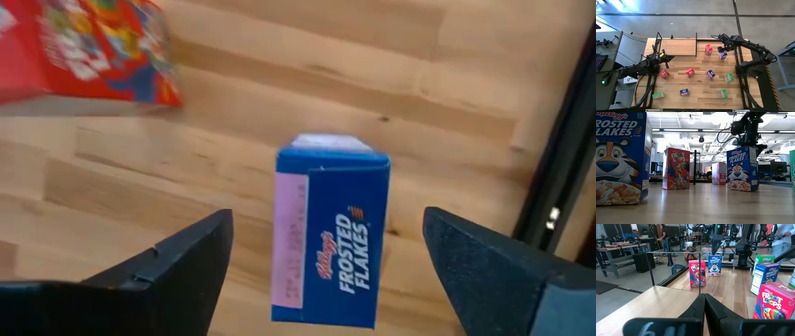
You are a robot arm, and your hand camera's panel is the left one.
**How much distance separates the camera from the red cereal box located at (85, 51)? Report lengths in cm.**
13.4 centimetres.

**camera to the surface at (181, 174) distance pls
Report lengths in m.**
0.240 metres.

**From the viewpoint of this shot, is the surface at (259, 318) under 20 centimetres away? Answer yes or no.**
No.

